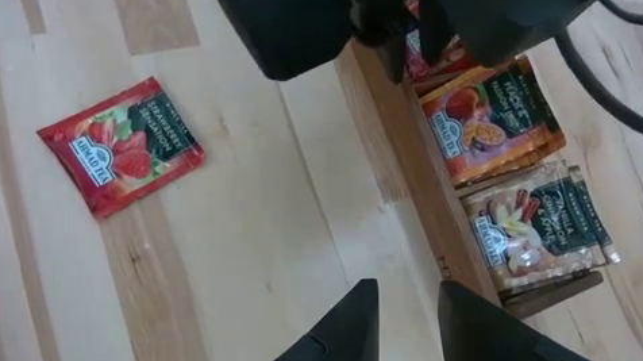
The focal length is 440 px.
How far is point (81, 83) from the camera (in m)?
0.277
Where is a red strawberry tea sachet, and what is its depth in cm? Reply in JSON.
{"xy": [124, 146], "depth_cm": 27.0}
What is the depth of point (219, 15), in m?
0.312
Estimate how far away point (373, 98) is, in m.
0.325
